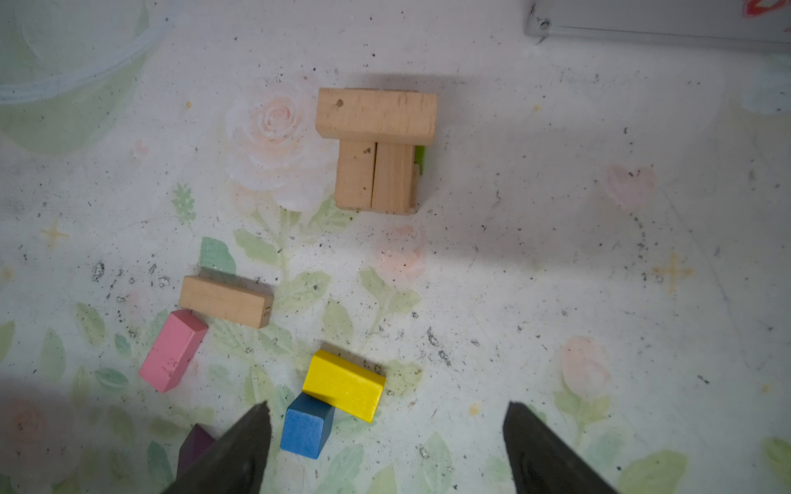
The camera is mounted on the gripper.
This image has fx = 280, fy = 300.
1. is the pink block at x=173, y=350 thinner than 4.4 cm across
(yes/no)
Yes
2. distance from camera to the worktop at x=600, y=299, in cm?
20.8 cm
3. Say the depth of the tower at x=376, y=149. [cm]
18.7 cm
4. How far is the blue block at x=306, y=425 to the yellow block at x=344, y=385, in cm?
3.7 cm
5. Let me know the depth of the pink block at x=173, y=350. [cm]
23.3 cm
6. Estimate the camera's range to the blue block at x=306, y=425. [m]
0.204 m
